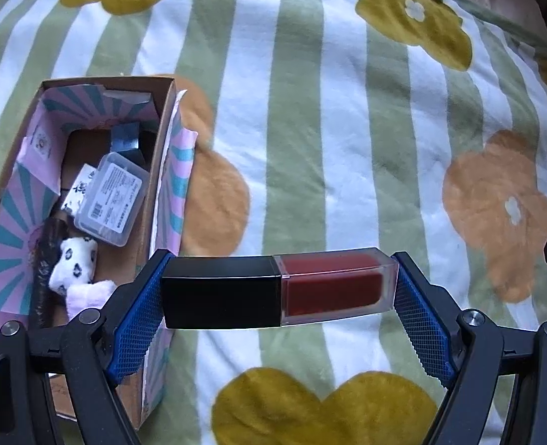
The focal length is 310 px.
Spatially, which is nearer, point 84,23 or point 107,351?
point 107,351

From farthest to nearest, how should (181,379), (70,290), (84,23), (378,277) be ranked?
(84,23) > (181,379) > (70,290) > (378,277)

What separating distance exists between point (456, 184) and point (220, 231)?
341 millimetres

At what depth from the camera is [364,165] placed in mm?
390

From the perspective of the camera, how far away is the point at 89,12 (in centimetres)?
35.2

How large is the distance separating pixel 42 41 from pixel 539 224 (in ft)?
2.963

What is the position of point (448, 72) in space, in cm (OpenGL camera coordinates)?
(29.1, 23.6, -40.4)

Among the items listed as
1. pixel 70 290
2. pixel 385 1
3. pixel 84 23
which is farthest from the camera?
pixel 385 1

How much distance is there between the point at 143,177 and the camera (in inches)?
12.09

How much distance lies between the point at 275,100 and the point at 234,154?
0.097 m

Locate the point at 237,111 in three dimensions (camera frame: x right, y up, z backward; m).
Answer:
(-0.048, 0.143, -0.380)

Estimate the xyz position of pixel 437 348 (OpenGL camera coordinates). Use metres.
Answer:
(0.043, -0.036, -0.071)

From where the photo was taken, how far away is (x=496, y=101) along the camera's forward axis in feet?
1.299

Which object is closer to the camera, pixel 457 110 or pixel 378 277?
pixel 378 277

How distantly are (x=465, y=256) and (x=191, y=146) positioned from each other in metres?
0.390

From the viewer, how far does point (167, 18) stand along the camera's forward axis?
1.240 ft

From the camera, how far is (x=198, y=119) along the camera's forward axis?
368mm

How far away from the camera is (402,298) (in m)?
0.099

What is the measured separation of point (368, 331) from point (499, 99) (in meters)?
0.439

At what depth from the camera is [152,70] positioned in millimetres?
368

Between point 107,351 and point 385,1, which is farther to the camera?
point 385,1

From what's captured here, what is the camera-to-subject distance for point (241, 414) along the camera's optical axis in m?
0.267

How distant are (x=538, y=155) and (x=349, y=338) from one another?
0.471 m
